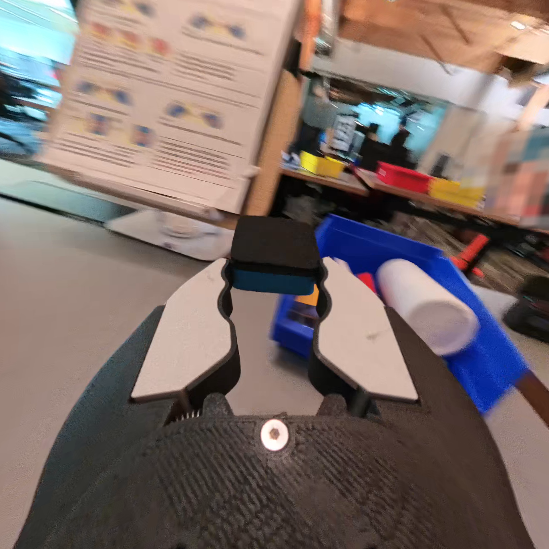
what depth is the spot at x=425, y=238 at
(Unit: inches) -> That's 141.8 in.
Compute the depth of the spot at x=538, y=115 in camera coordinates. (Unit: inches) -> Somewhere near 182.7 in.
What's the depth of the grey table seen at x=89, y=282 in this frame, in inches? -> The camera is 11.8 in from the grey table seen at x=89, y=282.
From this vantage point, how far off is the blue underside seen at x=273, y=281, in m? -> It's 0.126 m away.
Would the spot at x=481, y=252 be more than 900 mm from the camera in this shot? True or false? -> true
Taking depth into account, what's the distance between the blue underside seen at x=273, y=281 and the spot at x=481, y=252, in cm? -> That's roughly 232.1 cm.
